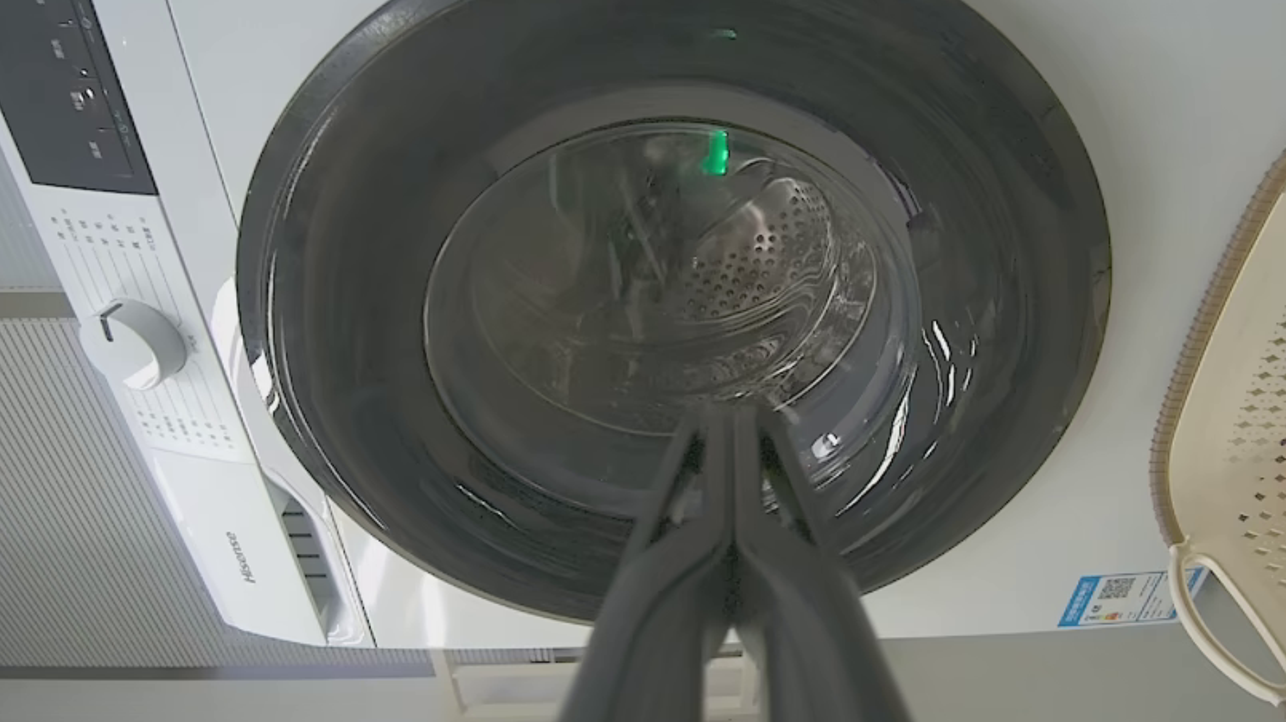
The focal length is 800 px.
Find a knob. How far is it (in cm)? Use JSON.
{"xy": [130, 339], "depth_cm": 44.0}
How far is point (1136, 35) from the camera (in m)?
0.382
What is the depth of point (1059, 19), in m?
0.376
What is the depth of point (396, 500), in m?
0.478
